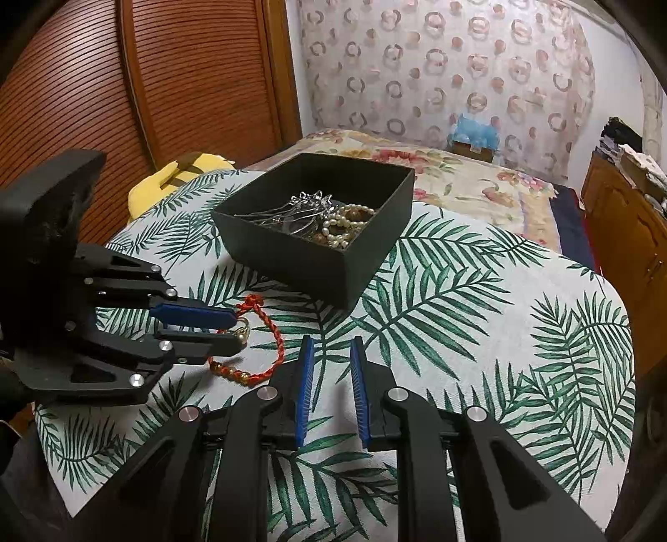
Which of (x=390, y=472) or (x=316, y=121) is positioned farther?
(x=316, y=121)

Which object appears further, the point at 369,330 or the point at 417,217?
the point at 417,217

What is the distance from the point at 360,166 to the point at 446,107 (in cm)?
187.3

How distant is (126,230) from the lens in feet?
1.07

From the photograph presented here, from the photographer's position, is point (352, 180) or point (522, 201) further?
point (522, 201)

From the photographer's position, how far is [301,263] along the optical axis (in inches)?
6.46

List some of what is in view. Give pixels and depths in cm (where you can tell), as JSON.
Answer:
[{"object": "floral cover", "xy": [458, 179], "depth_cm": 91.1}, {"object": "yellow cushion", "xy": [166, 183], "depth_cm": 59.3}, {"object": "slatted wooden door", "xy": [166, 84]}, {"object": "ring", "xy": [242, 332]}]

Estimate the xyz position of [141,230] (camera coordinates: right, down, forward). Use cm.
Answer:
(-29.9, -7.9, 31.4)

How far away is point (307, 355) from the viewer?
0.10 meters

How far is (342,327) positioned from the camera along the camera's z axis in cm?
17.1

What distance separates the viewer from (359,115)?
1.81 m

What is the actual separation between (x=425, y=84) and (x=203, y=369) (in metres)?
2.09

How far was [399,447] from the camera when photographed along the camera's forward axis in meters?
0.06

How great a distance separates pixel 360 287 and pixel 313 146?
1193 millimetres

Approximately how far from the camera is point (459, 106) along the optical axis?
1.38 meters

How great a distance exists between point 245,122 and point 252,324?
1189mm

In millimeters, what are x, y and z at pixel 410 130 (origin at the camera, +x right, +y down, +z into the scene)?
(616, -1181, 1701)

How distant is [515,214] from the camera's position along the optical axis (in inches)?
28.37
